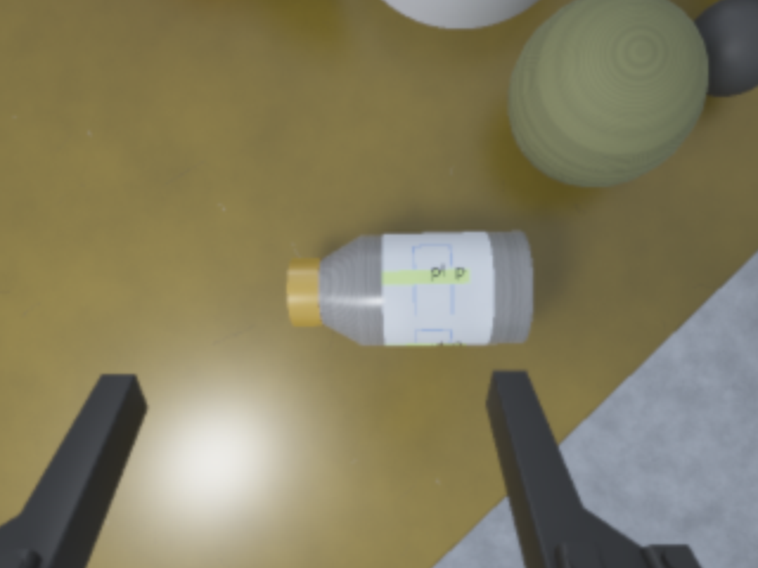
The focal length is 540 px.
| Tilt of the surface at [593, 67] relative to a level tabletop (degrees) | 24 |
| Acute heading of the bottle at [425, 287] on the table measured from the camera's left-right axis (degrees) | 1 |
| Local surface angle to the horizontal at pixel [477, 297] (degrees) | 10 |
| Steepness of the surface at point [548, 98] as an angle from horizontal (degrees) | 53 |
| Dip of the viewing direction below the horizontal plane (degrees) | 86 |
